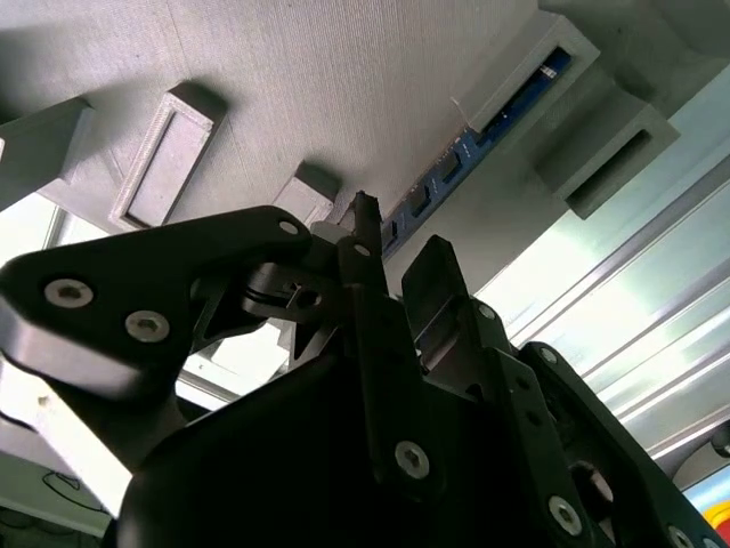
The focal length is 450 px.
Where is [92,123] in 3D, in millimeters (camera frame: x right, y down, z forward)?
(-95, -52, 157)

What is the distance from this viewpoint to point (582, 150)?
13.8 cm

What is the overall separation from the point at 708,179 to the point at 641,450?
120 mm

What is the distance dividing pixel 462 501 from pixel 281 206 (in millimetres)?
120

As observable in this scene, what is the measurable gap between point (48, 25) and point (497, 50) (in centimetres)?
14.1

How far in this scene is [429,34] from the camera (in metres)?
0.14

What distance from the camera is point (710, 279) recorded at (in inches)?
7.38

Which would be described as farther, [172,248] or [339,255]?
[339,255]

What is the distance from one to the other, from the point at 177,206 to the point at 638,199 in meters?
0.18

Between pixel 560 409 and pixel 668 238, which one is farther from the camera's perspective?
pixel 668 238

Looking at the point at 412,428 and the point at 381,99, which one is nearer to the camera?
the point at 412,428

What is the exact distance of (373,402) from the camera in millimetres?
71

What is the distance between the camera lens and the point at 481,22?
0.442ft

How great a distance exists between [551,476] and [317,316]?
0.06 m

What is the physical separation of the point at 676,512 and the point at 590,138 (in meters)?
0.10

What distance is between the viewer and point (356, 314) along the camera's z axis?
9.0 centimetres

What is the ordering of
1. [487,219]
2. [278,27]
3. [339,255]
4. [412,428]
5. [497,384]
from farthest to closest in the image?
[487,219] > [278,27] > [339,255] > [497,384] > [412,428]

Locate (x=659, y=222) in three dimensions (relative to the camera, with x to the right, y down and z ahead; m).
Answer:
(0.115, -0.019, 0.174)

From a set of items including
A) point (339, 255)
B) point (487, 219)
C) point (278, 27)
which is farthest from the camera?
point (487, 219)

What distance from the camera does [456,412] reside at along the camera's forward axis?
3.31 inches

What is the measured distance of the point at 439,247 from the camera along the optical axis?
0.14m

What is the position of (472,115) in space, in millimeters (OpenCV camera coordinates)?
(32, -45, 130)

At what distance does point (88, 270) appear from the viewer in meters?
0.07
